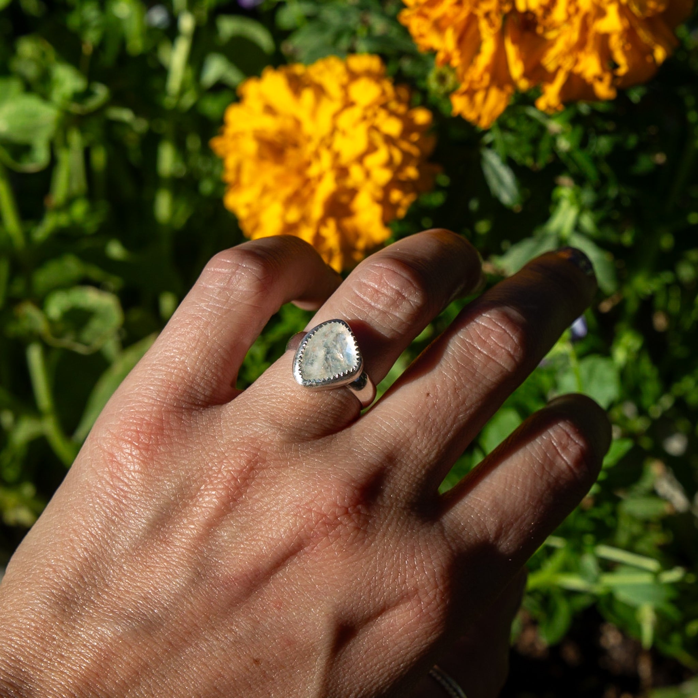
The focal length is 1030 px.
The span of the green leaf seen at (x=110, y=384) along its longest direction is 0.050 metres.
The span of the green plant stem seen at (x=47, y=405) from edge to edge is 0.006 metres.
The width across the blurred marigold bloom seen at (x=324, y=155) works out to 0.060 metres.
